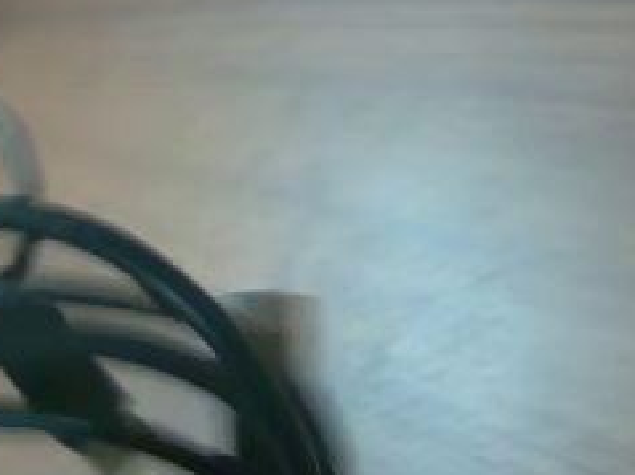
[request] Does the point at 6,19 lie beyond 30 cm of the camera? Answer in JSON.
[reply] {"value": true}
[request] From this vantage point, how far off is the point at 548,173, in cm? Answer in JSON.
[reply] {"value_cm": 28.8}
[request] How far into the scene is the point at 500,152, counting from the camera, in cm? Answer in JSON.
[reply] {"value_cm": 30.3}
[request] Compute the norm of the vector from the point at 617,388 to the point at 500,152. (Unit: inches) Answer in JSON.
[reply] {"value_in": 3.8}
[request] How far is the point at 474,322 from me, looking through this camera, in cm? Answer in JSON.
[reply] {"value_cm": 28.3}
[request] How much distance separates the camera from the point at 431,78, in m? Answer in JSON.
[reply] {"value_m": 0.336}
